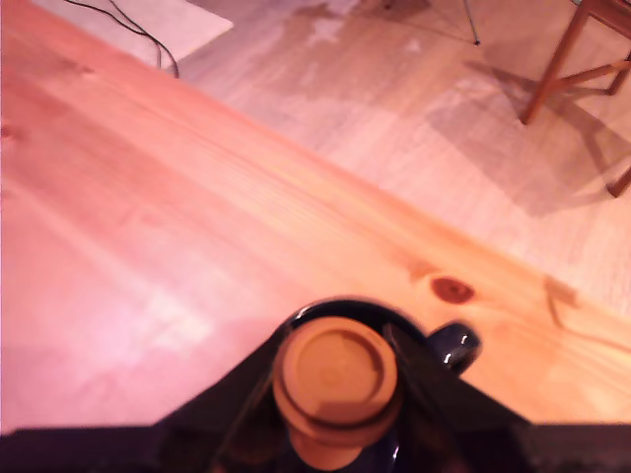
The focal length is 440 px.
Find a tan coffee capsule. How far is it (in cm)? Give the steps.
Pixel: (338, 396)
Opposite edges: (313, 320), (361, 449)
Size in pixels = sqrt((361 - 313)^2 + (449 - 320)^2) = 138 px
True size ≈ 3.1 cm
Depth = focal length * true size / size in pixels = 440 * 3.1 / 138 = 9.9 cm
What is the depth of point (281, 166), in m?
0.372
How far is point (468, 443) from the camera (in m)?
0.066
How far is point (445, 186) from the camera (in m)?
1.374
